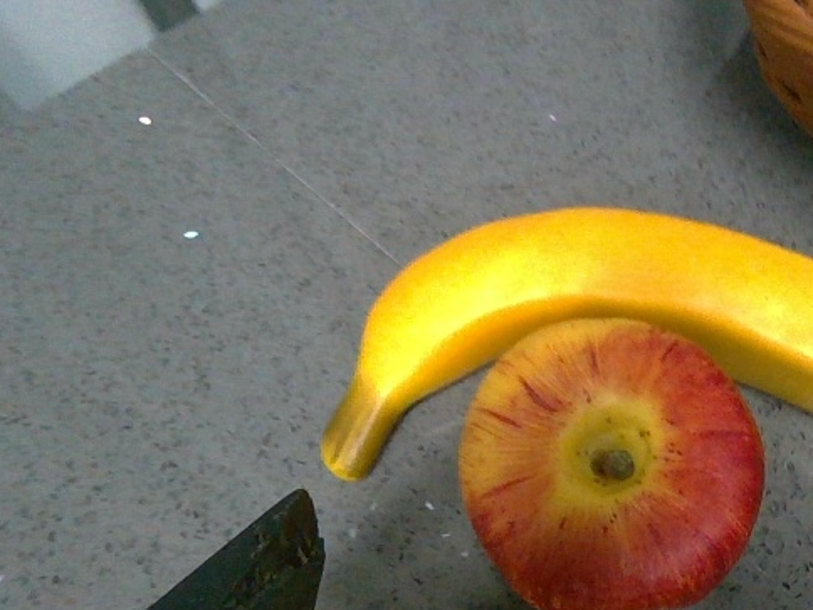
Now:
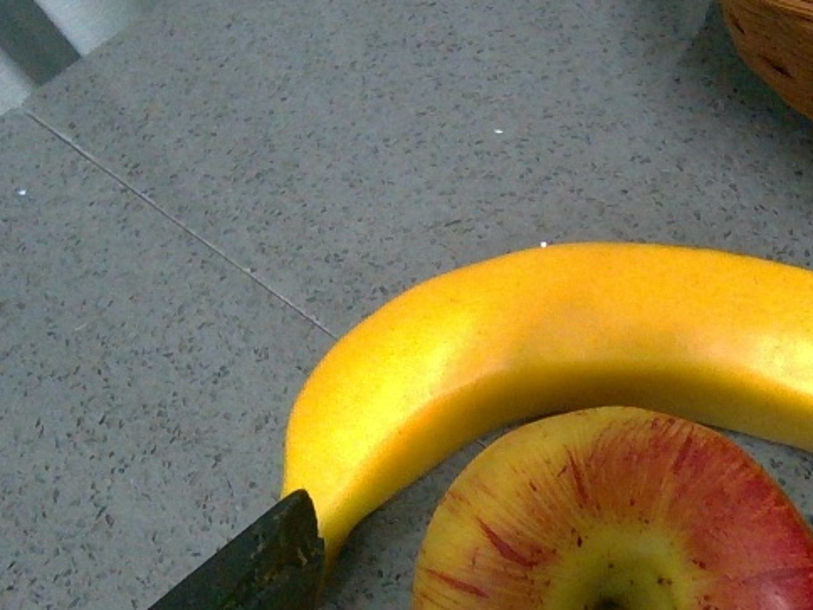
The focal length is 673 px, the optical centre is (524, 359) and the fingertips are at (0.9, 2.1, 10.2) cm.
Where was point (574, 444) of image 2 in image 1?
[593, 334]
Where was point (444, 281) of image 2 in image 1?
[499, 226]
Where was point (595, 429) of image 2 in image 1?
[609, 327]
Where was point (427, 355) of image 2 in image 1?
[484, 278]
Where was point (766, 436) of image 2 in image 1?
[740, 378]
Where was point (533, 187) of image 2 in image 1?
[576, 166]
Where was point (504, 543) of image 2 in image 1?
[536, 394]
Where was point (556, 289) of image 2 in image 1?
[589, 240]
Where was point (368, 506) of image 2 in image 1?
[421, 391]
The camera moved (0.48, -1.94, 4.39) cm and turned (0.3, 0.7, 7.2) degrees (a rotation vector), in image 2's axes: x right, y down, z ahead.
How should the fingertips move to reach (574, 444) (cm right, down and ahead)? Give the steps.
Same point in image 1: (593, 334)
Lens distortion: small
With the camera's turn undone = (593, 334) rotated by (-0.3, -0.7, -7.2) degrees = (581, 330)
Parallax in y = 330 - 444 = -114 px
Pixels from centre = 330 - 359 = -29 px
Depth = (focal length · move down - pixels from centre · move ahead) / parallax = (673 · (-1.94) - (-29) · 4.39) / (-114) = (-1305.62 - (-127.31)) / (-114) = -1178.31 / (-114) = 10.3 cm
Right of the camera = (x - centre x) · depth / focal length = (574 - 524) · 10.3 / 673 = 0.8 cm
Down from the camera = (y - centre y) · depth / focal length = (444 - 359) · 10.3 / 673 = 1.3 cm
From the fingertips = (right, down, depth) - fingertips = (0.8, 1.3, 10.3) - (0.9, 2.1, 10.2) = (-0.1, -0.8, 0.1) cm
Between the fingers? maybe
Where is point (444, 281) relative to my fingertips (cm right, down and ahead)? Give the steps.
Same point in image 1: (499, 226)
Lens distortion: small
With the camera's turn undone = (499, 226) rotated by (-0.3, -0.7, -7.2) degrees = (475, 234)
Parallax in y = 234 - 281 = -47 px
Pixels from centre = 234 - 359 = -125 px
Depth = (focal length · move down - pixels from centre · move ahead) / parallax = (673 · (-1.94) - (-125) · 4.39) / (-47) = (-1305.62 - (-548.75)) / (-47) = -756.87 / (-47) = 16.1 cm
Right of the camera = (x - centre x) · depth / focal length = (444 - 524) · 16.1 / 673 = -1.9 cm
Down from the camera = (y - centre y) · depth / focal length = (281 - 359) · 16.1 / 673 = -1.9 cm
From the fingertips = (right, down, depth) - fingertips = (-1.9, -1.9, 16.1) - (0.9, 2.1, 10.2) = (-2.8, -4.0, 5.9) cm
Between the fingers? no
